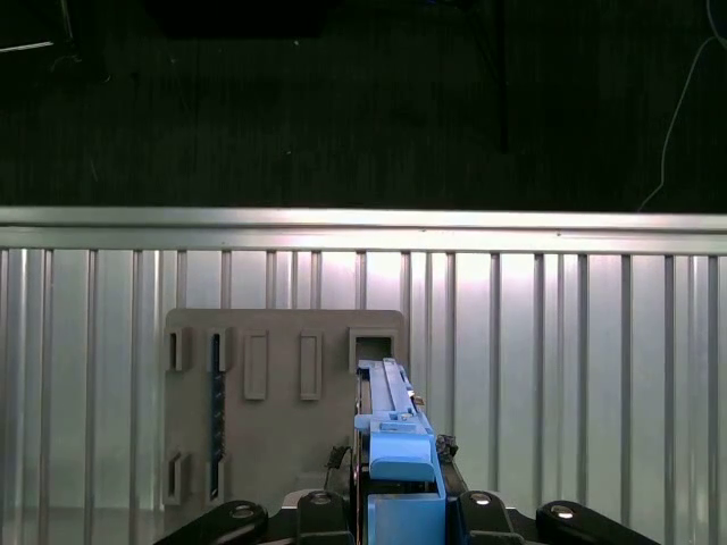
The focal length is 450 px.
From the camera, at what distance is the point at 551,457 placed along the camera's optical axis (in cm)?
39.6

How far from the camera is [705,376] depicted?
40.0 centimetres

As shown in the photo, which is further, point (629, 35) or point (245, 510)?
point (629, 35)

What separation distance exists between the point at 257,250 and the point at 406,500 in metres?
0.31

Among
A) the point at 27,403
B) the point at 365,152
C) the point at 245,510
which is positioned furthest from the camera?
the point at 365,152

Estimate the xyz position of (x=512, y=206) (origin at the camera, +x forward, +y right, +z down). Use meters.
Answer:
(1.211, 0.406, -0.196)

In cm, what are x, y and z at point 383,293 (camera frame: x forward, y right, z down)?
(39.8, 1.9, 1.3)

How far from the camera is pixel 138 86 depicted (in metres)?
1.21

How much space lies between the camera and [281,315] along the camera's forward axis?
38.7cm

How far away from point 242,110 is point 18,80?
612 millimetres

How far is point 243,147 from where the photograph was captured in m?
1.20

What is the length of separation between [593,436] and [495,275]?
0.551 ft

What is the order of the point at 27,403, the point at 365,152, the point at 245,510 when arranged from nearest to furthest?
the point at 245,510
the point at 27,403
the point at 365,152

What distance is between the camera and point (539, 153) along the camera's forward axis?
1.22m

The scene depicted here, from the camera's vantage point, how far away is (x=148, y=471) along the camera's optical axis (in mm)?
391

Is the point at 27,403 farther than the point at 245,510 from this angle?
Yes

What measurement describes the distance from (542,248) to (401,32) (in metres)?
1.04

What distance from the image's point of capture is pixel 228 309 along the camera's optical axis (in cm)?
38.8

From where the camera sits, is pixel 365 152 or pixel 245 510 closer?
pixel 245 510

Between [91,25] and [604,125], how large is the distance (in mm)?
1427

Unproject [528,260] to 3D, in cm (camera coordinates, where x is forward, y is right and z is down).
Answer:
(40.2, 14.9, -1.6)

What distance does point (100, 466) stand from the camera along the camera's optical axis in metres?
0.39

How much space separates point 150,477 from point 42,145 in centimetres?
118.2
